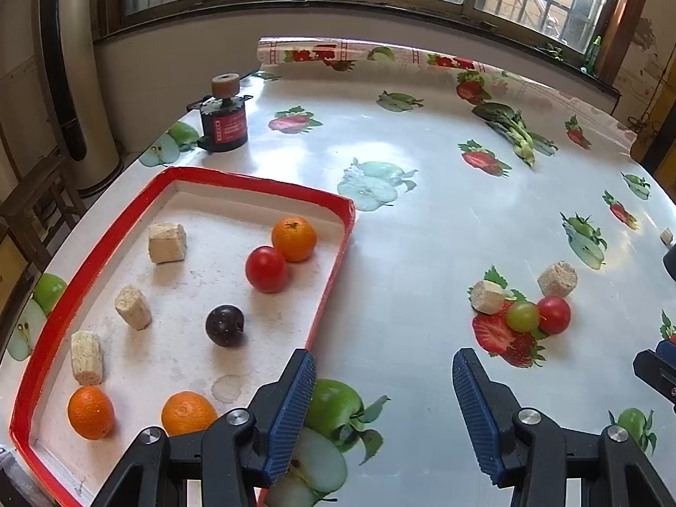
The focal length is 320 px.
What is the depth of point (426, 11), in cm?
98.0
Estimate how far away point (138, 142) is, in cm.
142.8
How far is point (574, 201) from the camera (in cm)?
38.7
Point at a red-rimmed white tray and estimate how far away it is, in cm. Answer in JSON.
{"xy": [226, 214], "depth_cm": 26.3}
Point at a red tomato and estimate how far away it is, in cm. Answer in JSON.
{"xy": [266, 269], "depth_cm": 20.3}
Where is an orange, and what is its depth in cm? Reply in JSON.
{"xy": [292, 235], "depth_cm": 22.4}
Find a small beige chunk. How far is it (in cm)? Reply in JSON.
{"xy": [167, 237], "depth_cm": 20.5}
